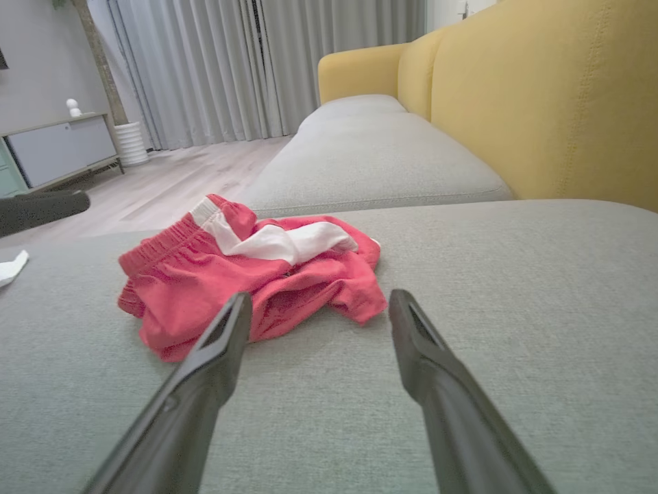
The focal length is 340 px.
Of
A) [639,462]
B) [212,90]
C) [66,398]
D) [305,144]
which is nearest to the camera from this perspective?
[639,462]

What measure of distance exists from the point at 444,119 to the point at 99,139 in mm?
2638

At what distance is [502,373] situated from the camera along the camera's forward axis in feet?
0.676

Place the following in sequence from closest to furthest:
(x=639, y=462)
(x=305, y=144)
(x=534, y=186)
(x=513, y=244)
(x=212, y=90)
(x=639, y=462), (x=513, y=244), (x=534, y=186), (x=305, y=144), (x=212, y=90)

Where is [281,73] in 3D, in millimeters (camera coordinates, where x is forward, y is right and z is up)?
(3512, -482, 1741)

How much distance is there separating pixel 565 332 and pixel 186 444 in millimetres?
256

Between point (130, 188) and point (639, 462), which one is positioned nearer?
point (639, 462)

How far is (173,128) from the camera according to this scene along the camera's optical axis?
148.78 inches

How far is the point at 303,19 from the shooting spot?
130.08 inches

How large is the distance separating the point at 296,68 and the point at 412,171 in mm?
3261

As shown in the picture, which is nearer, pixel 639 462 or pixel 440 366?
pixel 440 366

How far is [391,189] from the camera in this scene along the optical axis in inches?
25.94

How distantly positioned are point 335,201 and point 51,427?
1.767 feet

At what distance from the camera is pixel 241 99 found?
11.843ft

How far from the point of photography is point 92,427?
19.7 cm

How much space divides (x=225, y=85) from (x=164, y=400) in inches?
157.85

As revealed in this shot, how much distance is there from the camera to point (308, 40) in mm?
3374

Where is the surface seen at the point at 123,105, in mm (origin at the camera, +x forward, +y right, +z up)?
(3429, -2085, 1438)

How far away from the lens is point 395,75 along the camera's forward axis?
259.8 centimetres

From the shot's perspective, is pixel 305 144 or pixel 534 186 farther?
pixel 305 144

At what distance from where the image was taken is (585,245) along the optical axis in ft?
1.101

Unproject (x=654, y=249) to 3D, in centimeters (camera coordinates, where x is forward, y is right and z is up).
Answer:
(32.5, 31.1, -0.2)

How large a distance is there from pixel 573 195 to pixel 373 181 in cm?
34.1
